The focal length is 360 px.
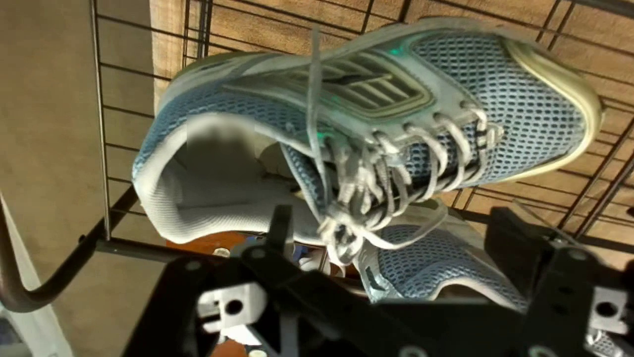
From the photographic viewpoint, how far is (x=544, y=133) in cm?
18.8

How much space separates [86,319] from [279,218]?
235.4 cm

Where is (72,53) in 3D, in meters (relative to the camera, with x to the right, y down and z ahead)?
(-0.880, -0.449, 1.296)

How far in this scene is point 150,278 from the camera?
182.5cm

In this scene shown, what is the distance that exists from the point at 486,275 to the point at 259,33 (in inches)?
17.16

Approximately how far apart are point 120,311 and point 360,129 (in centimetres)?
220.5

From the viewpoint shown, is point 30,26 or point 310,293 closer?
point 310,293

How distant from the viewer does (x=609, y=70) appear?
53.0 cm

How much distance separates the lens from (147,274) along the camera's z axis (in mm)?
1814

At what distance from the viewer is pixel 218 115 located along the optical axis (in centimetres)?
17.3

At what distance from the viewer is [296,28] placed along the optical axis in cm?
51.4

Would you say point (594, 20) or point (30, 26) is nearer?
point (594, 20)

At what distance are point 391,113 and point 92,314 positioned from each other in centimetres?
231.9

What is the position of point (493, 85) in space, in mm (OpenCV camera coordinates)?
(87, -48, 182)

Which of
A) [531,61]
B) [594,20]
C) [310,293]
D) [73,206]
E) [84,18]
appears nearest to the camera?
[310,293]

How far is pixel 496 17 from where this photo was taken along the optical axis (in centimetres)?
49.6

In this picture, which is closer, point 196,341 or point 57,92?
point 196,341

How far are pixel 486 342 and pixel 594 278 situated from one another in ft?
0.16

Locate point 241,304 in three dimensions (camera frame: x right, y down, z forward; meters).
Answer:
(-0.025, 0.039, 0.115)

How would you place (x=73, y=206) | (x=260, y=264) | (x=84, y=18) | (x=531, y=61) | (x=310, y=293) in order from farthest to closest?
(x=73, y=206)
(x=84, y=18)
(x=531, y=61)
(x=260, y=264)
(x=310, y=293)

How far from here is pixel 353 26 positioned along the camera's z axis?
51.7cm

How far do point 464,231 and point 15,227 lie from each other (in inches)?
82.34

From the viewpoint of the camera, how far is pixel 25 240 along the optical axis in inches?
68.52
